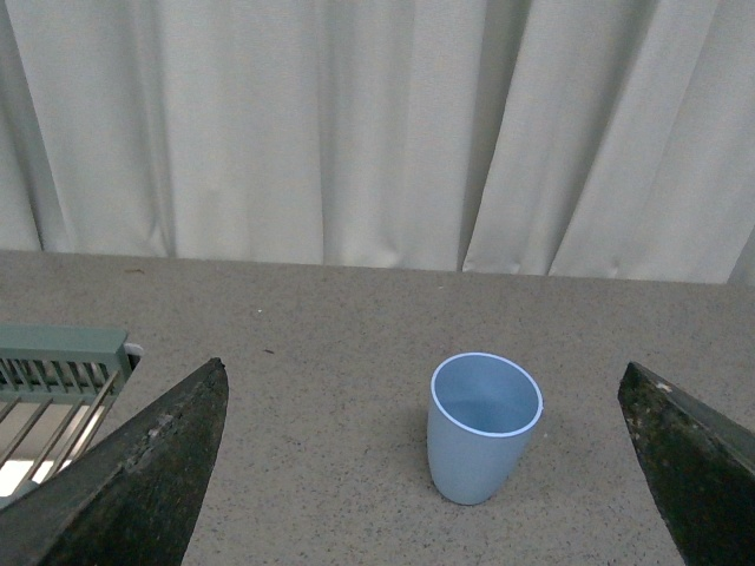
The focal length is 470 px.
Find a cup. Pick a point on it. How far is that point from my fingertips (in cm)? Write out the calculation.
Where the fingertips would meet: at (424, 375), depth ≈ 10.2 cm
Cup: at (486, 403), depth ≈ 38.2 cm
Forward = object depth − fingertip depth = 38.2 − 10.2 = 28.0 cm
Right of the fingertips ≈ 7.9 cm
Down from the fingertips ≈ 7.4 cm
Distance = √(forward² + right² + down²) = √(28.0² + 7.9² + 7.4²) = 30.0 cm
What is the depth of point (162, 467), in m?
0.074
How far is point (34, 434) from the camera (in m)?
0.459
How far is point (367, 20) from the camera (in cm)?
50.3
